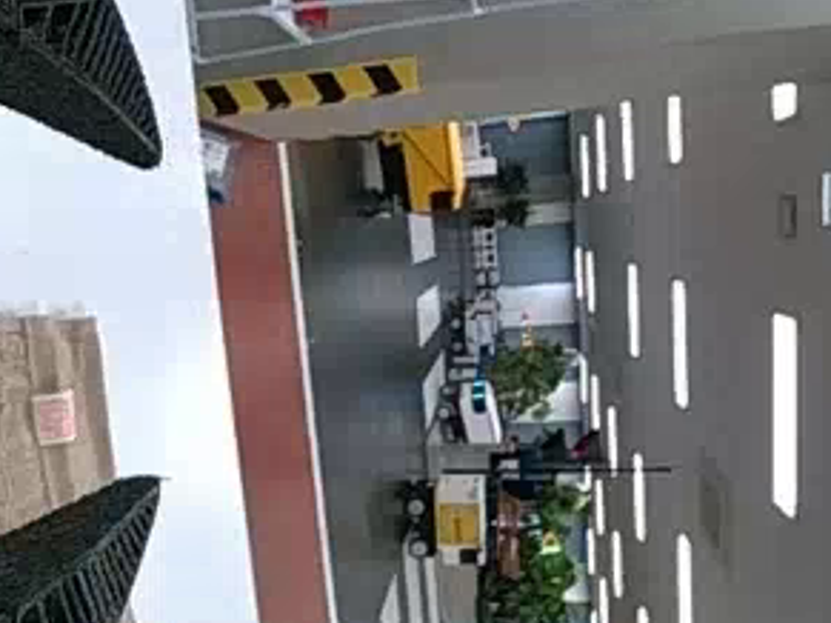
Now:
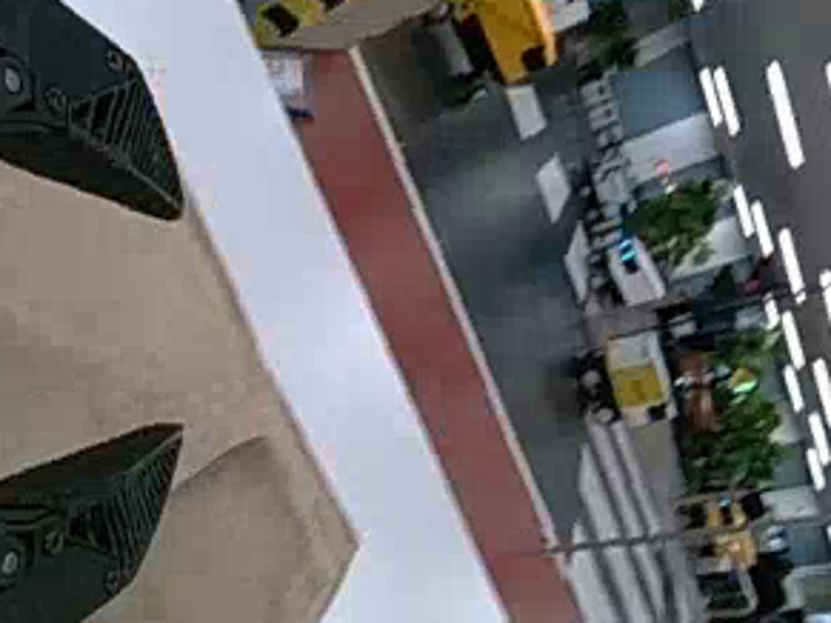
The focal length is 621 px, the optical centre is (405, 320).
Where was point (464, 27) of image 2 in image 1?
[387, 152]
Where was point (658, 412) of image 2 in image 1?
[470, 556]
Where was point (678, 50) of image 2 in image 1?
[561, 224]
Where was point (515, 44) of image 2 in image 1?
[429, 181]
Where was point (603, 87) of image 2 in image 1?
[492, 234]
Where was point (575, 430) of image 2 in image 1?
[388, 557]
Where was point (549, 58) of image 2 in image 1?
[456, 202]
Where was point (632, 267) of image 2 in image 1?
[479, 407]
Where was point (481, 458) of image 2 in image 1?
[290, 576]
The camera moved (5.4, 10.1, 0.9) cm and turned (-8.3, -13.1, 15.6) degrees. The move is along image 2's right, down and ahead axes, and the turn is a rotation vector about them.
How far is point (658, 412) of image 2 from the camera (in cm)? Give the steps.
Match in image 1: (470, 556)
Lens distortion: small
Without the rotation = (470, 556) rotated by (8.3, 13.1, -15.6) degrees = (664, 424)
Disparity in y = 424 - 412 = 12 px
Pixels from centre = 424 - 320 = 104 px
Depth = (focal length × move down - pixels from centre × move ahead) / disparity = (621 × 10.1 - 104 × 0.9) / 12 = (6272.1 - 93.6) / 12 = 6178.5 / 12 = 514.9 cm
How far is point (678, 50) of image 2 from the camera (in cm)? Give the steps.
Match in image 1: (561, 224)
Lens distortion: small
Without the rotation = (561, 224) rotated by (8.3, 13.1, -15.6) degrees = (682, 52)
Disparity in x = 682 - 678 = 4 px, too small to triangulate
Depth by eye ≈ 1215.7 cm
